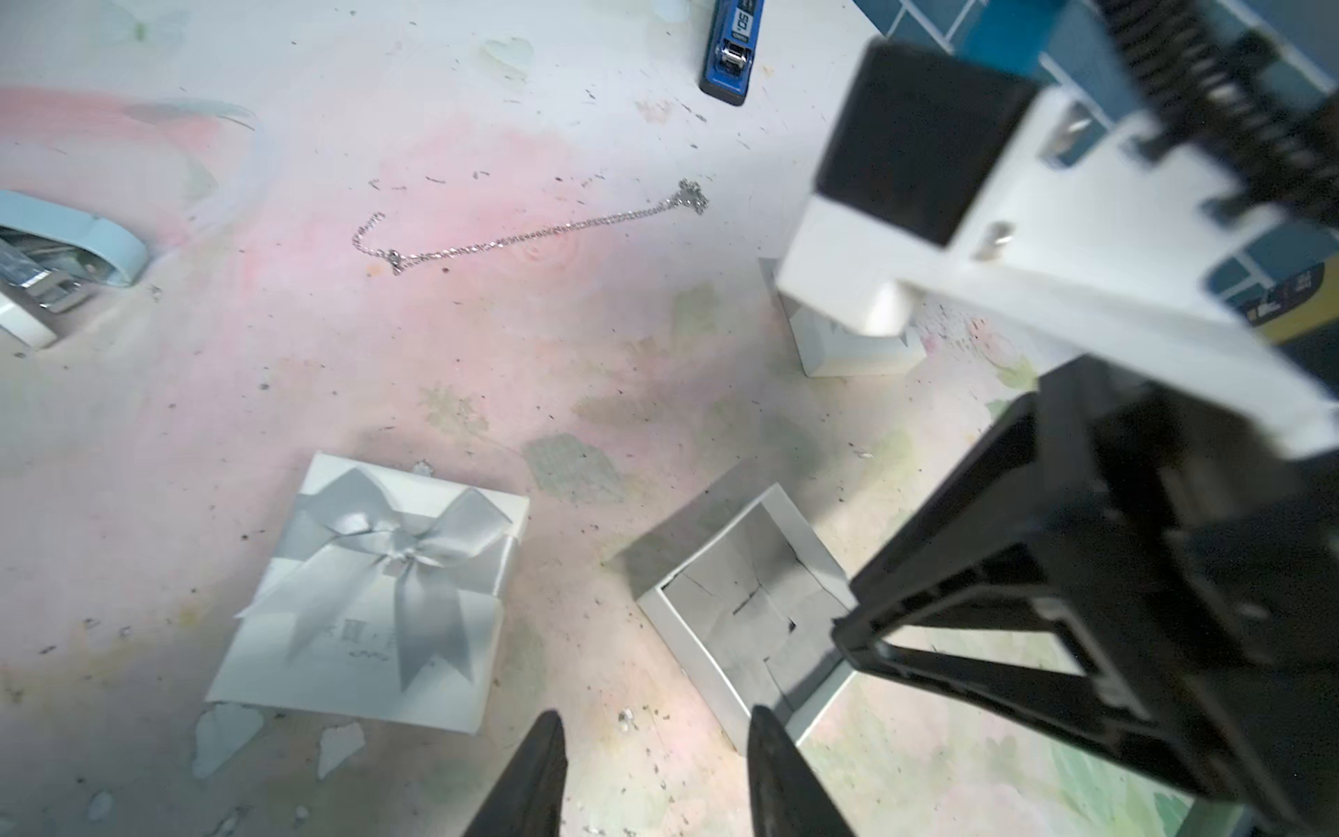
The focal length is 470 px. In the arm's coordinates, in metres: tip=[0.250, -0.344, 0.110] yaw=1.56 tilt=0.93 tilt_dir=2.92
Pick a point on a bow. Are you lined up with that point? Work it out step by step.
Bow: at (453, 559)
Going straight down, the gripper lands at: (587, 700)
Offset right in the image ≈ -0.050 m
Offset up in the image ≈ 0.039 m
Image right, in the arm's axes = (cos(yaw), sin(yaw)) = (cos(1.56), sin(1.56)) = (0.011, 1.000)
Image up, in the arm's axes = (-sin(yaw), cos(yaw)) = (-1.000, 0.011)
Move = offset right * image right + offset up * image up = -0.050 * (0.011, 1.000) + 0.039 * (-1.000, 0.011) = (-0.040, -0.050) m
Target = tip + move = (0.250, -0.344) + (-0.040, -0.050) = (0.210, -0.394) m
Length of the move = sqrt((-0.040)^2 + (-0.050)^2) = 0.064 m
Lined up (within 0.02 m)? 0.064 >= 0.02, so no
